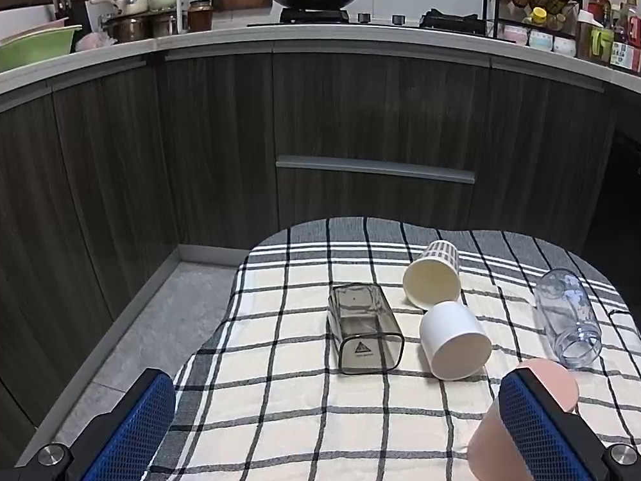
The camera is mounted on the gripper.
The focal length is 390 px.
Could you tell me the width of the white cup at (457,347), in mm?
Approximately 64 mm.
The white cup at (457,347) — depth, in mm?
Approximately 371 mm.
